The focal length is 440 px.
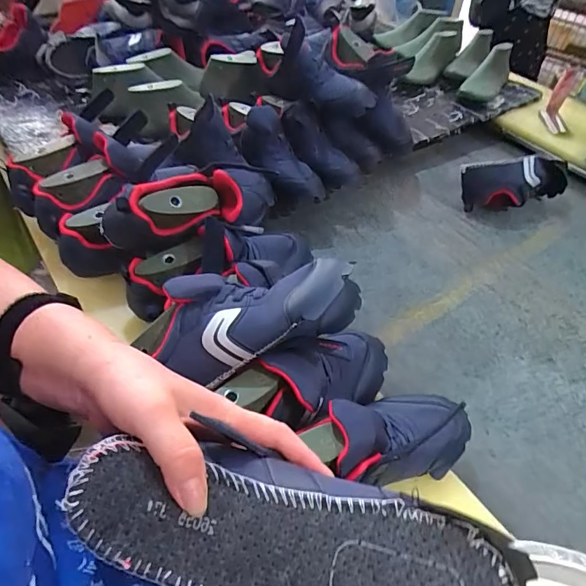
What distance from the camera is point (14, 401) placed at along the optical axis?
326mm

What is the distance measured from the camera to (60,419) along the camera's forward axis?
1.099 feet

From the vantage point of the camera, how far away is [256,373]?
0.426 m

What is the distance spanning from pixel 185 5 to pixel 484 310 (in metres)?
0.980

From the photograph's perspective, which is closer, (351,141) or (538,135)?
(351,141)

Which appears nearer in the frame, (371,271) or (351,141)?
(371,271)

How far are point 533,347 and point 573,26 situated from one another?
2114 millimetres

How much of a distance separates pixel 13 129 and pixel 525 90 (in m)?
1.183

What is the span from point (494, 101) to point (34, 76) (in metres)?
1.073

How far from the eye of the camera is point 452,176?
94.5 cm

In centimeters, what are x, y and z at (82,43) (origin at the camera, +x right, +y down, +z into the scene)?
(-47.9, -56.8, 100.1)

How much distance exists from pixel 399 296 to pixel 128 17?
946 millimetres

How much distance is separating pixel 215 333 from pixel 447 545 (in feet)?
0.855

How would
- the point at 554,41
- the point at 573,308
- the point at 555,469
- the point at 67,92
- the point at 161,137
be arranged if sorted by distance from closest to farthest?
1. the point at 555,469
2. the point at 573,308
3. the point at 161,137
4. the point at 67,92
5. the point at 554,41

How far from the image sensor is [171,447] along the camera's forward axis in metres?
0.231

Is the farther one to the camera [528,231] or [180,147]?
[528,231]

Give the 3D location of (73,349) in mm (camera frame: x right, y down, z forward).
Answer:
(-141, 36, 283)

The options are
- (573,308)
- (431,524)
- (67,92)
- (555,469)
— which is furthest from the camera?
(67,92)

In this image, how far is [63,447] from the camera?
330mm

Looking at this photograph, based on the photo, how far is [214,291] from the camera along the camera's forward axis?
440 millimetres

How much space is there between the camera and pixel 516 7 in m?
1.484

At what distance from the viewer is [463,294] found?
2.356 feet

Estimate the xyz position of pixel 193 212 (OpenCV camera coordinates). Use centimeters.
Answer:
(-11.9, -9.7, 52.6)
